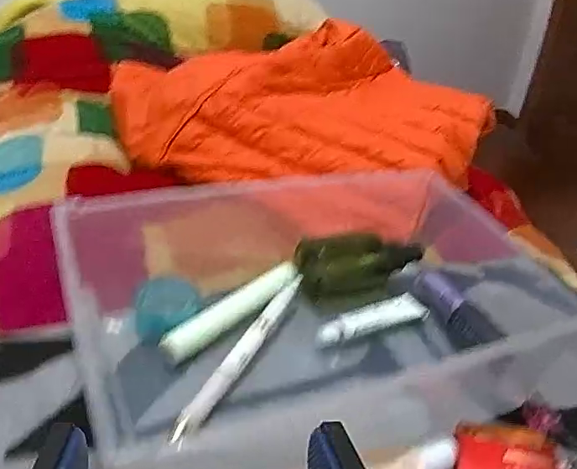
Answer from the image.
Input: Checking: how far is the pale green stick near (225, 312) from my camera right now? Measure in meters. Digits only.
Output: 0.289
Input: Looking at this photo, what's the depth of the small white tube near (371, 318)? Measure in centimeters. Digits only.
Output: 30.9
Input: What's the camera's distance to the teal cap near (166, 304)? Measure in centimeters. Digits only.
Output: 28.5
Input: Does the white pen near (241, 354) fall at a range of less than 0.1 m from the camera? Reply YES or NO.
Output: NO
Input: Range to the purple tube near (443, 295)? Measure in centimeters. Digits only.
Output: 33.5
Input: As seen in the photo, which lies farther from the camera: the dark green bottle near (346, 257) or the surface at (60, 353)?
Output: dark green bottle near (346, 257)
